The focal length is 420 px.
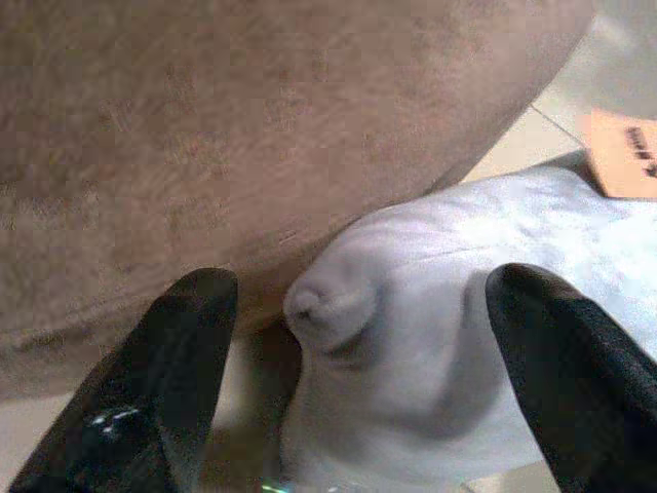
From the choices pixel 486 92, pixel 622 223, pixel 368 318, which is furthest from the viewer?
pixel 486 92

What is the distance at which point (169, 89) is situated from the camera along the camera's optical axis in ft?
0.414

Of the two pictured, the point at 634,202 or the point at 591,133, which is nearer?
the point at 634,202

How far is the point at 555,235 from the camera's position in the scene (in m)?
0.137

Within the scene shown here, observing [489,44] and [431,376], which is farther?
[489,44]

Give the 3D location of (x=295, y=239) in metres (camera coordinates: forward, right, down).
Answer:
(0.152, -0.012, -0.002)

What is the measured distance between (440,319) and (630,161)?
117 mm

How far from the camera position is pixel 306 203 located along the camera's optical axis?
5.83 inches

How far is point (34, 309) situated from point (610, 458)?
0.499 ft

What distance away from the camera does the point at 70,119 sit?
119mm

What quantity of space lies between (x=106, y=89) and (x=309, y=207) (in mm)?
71

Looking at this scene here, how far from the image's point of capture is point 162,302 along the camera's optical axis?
0.079m

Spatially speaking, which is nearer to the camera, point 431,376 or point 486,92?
point 431,376

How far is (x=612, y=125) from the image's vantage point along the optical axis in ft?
0.598

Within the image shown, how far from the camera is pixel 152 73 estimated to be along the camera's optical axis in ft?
0.410

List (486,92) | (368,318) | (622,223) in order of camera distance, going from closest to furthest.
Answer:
(368,318), (622,223), (486,92)

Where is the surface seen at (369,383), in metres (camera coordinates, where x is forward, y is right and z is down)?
(0.125, 0.012, 0.041)

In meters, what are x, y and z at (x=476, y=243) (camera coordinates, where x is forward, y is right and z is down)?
(0.125, 0.044, -0.001)

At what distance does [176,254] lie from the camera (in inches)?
5.42

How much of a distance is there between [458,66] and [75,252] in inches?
6.01

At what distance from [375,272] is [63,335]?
0.111 meters

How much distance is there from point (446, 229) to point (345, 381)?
0.185ft

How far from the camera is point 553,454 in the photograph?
0.254 feet
